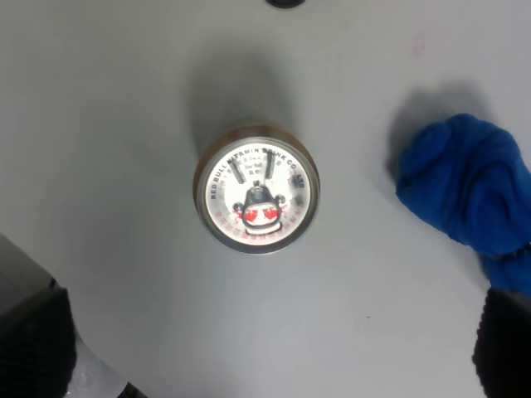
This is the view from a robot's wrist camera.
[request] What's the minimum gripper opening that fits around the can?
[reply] 6.1 centimetres
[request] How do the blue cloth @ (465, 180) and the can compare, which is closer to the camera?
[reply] the can
